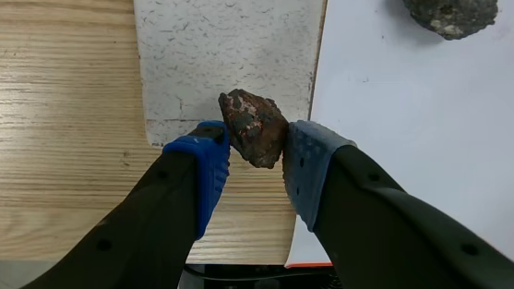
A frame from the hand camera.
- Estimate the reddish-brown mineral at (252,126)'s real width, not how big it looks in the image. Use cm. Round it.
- 2 centimeters.
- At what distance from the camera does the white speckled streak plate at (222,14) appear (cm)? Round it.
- 12 centimeters.
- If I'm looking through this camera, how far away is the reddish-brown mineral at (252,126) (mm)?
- 127 millimeters.
